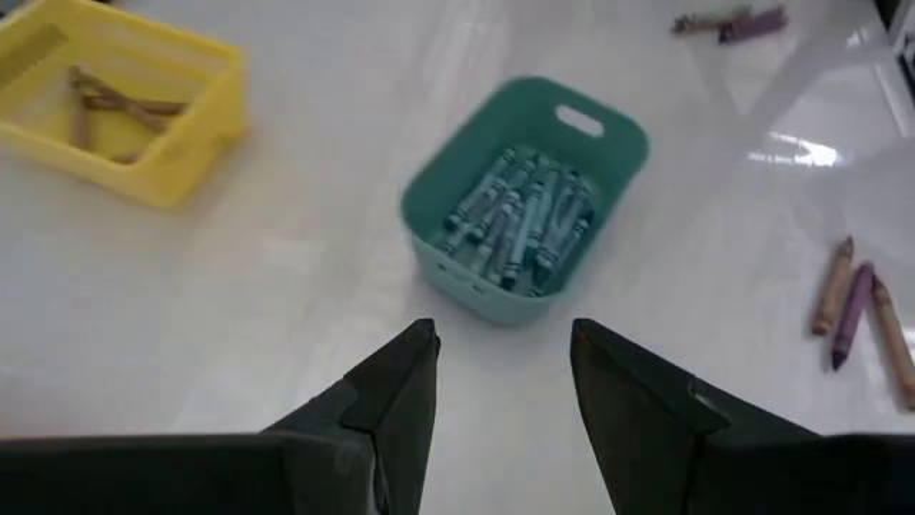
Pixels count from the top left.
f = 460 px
What planar move lines the claw up with the teal basket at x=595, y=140, no forward motion? Answer in cm. No need to be exact. Just the number. Positive means right and up. Answer: (8, 2)
Report fingertip-to-teal-grey crayon at x=455, y=216 range. Answer in cm. No need to be exact. Just the number. Answer: 20
How much further along its pointing direction must the tool tip go to reach the level of the purple crayon at x=859, y=292? Answer in cm. No need to be exact. Just the number. Answer: 19
